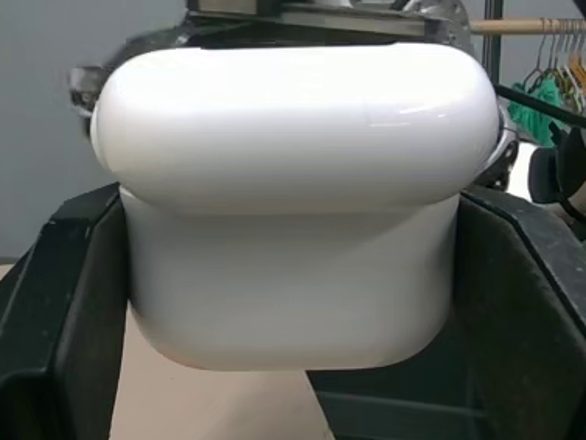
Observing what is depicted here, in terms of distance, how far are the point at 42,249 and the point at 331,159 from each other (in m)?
0.038

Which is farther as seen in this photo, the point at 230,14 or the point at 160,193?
the point at 230,14

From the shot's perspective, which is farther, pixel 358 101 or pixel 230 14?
pixel 230 14

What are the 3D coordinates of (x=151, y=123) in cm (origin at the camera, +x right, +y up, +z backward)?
(-1.7, 1.2, -7.3)

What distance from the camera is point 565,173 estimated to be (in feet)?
1.153

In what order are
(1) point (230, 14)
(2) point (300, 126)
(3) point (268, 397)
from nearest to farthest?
(2) point (300, 126), (1) point (230, 14), (3) point (268, 397)

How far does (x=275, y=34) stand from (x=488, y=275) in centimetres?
9.7

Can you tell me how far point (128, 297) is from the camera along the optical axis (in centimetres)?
9.6

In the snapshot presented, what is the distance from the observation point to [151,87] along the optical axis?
75 millimetres

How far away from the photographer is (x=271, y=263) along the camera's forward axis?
9.0cm

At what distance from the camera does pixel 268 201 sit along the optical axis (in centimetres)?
7.8

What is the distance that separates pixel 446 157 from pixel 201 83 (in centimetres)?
3.1

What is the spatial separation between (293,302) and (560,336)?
0.121 ft

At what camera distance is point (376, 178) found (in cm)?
7.7

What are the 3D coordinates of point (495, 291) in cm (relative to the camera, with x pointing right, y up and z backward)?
(2.6, -0.9, -8.3)

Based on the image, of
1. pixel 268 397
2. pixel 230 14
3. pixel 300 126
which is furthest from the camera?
pixel 268 397

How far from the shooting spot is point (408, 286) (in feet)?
0.304

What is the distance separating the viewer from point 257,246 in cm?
8.9

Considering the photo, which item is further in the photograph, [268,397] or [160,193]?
[268,397]

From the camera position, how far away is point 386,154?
75 mm

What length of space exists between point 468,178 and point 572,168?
296 mm

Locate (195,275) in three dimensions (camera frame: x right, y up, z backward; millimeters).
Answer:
(-14, -8, -90)

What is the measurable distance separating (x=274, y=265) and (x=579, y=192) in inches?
11.77
